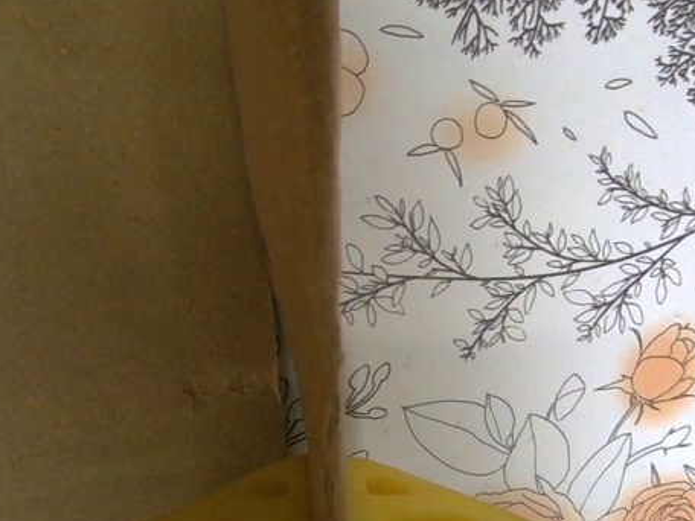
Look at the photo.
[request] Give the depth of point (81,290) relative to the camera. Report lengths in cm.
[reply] Approximately 9.2 cm.
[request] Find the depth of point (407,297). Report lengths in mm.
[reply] I'd estimate 111 mm.
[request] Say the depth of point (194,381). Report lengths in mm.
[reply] The depth is 99 mm.
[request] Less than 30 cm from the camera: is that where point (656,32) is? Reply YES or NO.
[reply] YES
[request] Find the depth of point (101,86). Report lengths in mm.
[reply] Somewhere near 89 mm.
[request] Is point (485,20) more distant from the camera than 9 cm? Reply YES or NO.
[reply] YES
